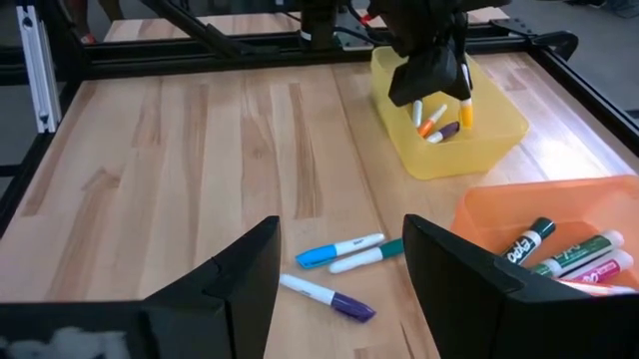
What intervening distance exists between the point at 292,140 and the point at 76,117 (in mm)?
289

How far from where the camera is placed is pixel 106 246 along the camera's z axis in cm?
30.9

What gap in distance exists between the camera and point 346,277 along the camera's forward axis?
11.72 inches

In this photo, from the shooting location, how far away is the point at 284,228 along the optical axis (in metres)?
0.33

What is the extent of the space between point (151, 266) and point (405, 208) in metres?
0.26

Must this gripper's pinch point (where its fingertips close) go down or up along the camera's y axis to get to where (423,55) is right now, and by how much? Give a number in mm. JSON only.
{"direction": "up", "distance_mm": 124}

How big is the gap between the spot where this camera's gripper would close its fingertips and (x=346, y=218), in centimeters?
23.1

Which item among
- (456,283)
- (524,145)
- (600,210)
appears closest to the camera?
(456,283)

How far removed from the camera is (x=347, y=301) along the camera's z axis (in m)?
0.27

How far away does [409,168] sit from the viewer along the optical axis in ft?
1.23

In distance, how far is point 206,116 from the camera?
1.418ft

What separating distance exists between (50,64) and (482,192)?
1.735 feet

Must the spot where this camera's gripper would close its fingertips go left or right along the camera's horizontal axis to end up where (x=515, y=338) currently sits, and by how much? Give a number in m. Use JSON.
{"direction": "right", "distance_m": 0.025}

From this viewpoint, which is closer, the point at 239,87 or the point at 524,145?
the point at 524,145

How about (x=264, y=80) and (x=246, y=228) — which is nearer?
(x=246, y=228)

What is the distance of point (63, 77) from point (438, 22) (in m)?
0.50

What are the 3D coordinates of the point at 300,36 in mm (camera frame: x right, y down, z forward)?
(-26, -225, 513)

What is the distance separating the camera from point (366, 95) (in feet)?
1.54

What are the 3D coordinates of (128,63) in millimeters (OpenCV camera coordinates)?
(-281, -172, 481)

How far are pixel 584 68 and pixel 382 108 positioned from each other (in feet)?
8.29

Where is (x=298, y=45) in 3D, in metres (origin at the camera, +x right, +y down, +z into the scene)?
(-0.030, -0.216, 0.527)

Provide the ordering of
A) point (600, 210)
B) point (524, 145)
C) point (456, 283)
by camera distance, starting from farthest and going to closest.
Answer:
1. point (524, 145)
2. point (600, 210)
3. point (456, 283)

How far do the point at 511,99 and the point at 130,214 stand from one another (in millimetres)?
523

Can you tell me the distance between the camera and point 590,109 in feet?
1.51

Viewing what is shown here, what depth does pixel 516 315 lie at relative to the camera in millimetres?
57

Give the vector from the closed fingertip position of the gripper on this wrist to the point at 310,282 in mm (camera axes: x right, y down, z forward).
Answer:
(-17, 76, 184)

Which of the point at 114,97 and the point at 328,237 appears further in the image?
the point at 114,97
